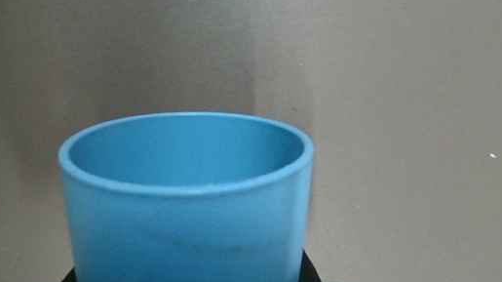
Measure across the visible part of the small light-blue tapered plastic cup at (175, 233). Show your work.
True span ≈ 7.0 cm
Edge pixels: (70, 233), (304, 233)
Apparent span = 304 - 70 = 234 px
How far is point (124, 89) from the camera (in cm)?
17.6
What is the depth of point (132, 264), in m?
0.090
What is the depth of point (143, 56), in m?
0.176
